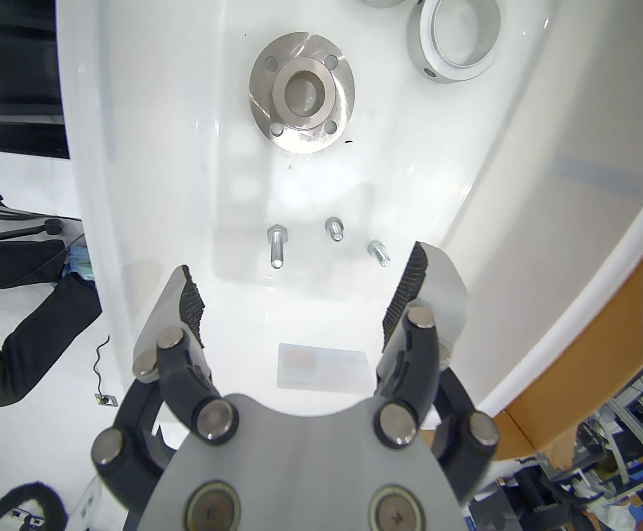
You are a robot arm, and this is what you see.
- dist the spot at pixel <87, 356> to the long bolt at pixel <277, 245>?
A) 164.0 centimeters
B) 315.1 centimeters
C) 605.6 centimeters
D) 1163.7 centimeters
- A) 164.0 centimeters
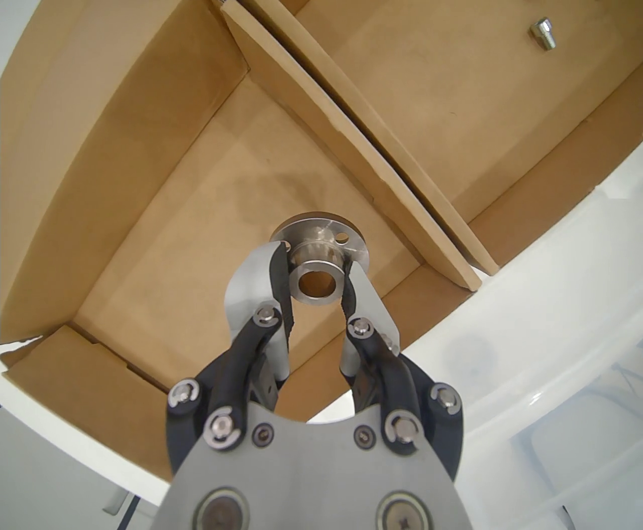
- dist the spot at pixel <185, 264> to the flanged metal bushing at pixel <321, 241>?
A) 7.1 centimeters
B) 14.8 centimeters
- B) 14.8 centimeters
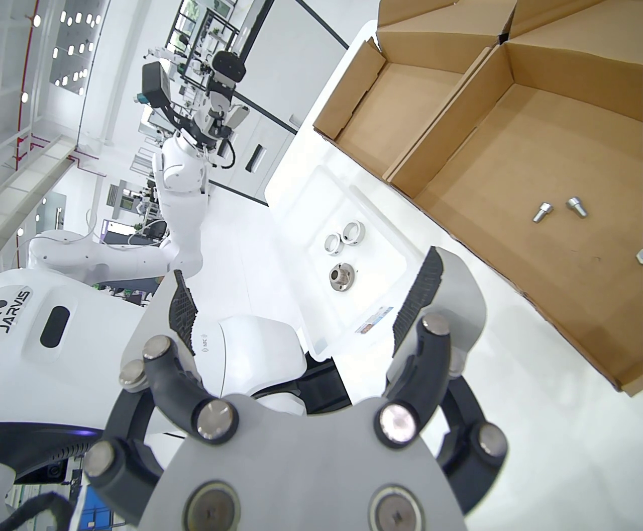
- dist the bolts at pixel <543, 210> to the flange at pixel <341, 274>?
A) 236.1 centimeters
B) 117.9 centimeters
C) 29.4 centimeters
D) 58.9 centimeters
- C) 29.4 centimeters
